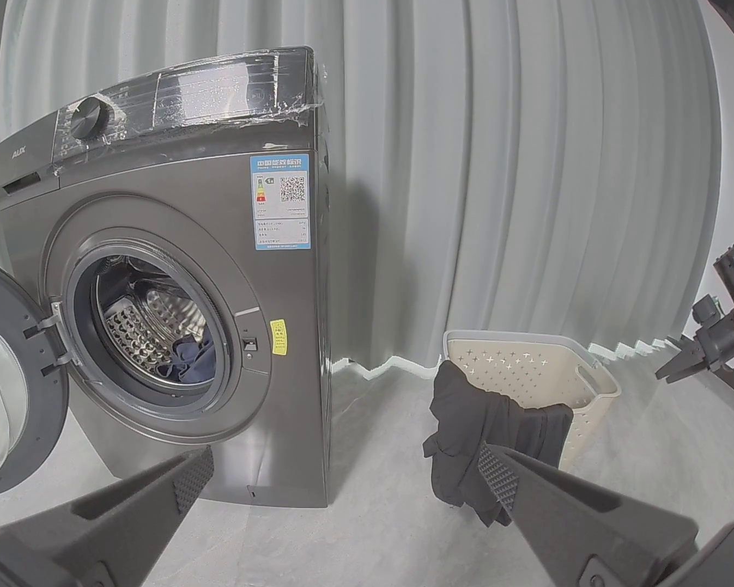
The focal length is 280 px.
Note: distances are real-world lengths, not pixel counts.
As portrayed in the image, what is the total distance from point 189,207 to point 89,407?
51.0cm

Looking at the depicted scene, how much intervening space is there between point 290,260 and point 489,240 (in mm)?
822

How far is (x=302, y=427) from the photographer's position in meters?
0.44

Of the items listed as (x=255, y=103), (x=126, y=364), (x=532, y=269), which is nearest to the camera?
(x=255, y=103)

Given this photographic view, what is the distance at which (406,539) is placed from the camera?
50.0cm

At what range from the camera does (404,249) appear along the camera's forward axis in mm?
1013

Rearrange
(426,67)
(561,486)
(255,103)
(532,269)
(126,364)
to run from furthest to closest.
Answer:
(532,269)
(426,67)
(126,364)
(255,103)
(561,486)

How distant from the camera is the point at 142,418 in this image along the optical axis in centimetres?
42.4

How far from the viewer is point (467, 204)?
960 millimetres

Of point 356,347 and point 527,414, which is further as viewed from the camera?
point 356,347

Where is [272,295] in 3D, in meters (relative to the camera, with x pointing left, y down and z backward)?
(0.121, 0.002, -0.352)

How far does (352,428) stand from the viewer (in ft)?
2.70

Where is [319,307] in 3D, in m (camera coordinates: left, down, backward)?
(0.064, 0.018, -0.374)

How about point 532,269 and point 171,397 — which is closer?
point 171,397

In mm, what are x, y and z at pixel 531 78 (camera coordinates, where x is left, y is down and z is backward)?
(-599, -765, -795)

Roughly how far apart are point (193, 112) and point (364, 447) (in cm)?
84.3

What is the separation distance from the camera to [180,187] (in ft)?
0.95

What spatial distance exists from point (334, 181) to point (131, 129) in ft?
2.12

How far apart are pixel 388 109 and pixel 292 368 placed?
2.498 feet

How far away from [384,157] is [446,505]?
0.96 m

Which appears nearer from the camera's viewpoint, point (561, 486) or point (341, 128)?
point (561, 486)

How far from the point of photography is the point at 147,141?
25.9cm

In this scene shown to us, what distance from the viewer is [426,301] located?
1.04m
